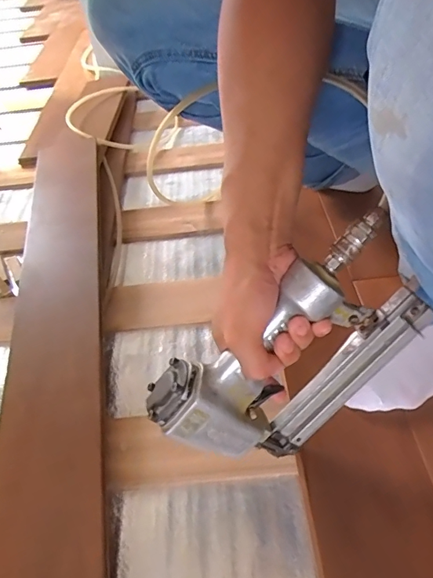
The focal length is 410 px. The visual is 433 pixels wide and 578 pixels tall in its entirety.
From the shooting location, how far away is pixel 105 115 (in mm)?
941

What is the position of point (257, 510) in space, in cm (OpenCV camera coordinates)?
(4.2, 22.4, 42.7)

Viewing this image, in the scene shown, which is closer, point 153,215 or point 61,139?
point 153,215

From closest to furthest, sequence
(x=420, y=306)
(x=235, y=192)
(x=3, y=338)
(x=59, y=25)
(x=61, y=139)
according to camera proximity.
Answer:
(x=235, y=192) → (x=420, y=306) → (x=3, y=338) → (x=61, y=139) → (x=59, y=25)

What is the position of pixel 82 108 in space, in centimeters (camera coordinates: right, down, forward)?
(-30.9, -41.7, 93.2)

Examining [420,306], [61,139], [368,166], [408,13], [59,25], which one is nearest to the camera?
[408,13]

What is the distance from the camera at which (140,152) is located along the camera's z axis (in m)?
0.87

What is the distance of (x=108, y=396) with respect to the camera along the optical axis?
1.696ft

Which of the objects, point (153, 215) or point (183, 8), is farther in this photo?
point (153, 215)

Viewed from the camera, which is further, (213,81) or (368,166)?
(368,166)

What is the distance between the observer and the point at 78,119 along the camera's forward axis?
36.08 inches

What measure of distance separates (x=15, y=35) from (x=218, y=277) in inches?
54.62

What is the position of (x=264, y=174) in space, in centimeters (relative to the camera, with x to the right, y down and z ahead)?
(3.8, -9.2, 33.0)

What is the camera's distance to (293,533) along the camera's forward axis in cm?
41.2

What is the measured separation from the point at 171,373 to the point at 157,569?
191mm

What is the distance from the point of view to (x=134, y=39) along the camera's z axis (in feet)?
1.39

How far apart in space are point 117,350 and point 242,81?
382 millimetres

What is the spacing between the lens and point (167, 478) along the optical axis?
0.45 metres

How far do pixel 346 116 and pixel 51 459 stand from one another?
0.48 metres

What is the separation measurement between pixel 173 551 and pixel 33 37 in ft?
5.36

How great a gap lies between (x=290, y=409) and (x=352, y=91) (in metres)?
0.31

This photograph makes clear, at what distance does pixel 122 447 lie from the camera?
472 mm

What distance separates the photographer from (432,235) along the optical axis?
8.15 inches
